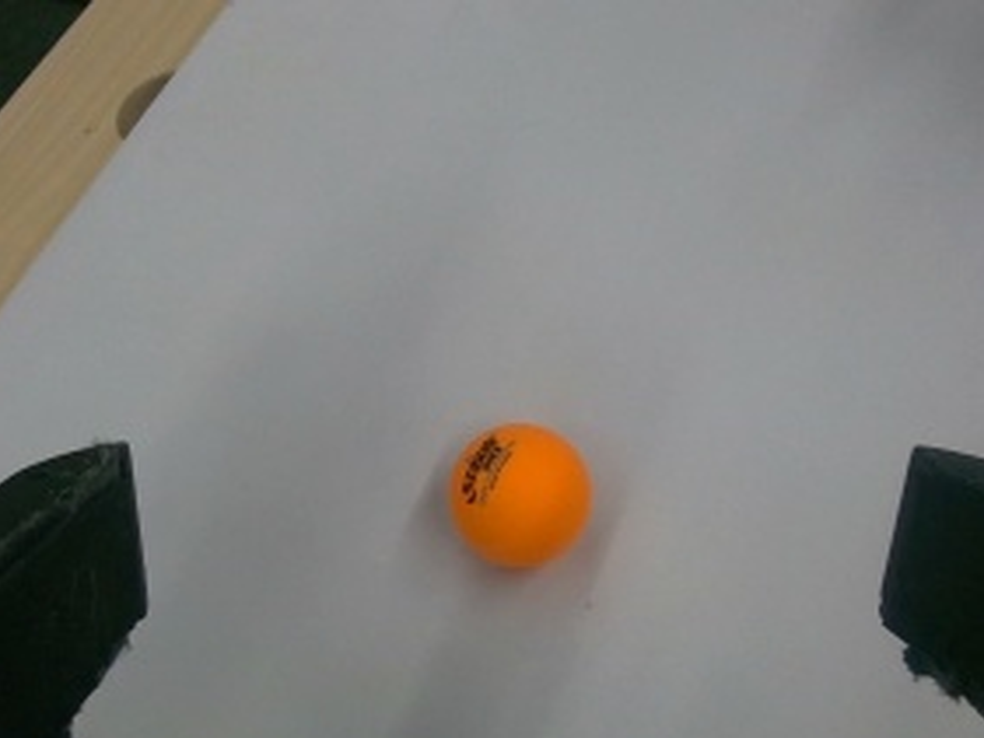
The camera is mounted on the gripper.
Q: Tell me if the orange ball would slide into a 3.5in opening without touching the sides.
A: yes
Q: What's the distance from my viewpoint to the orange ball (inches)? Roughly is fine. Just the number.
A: 8
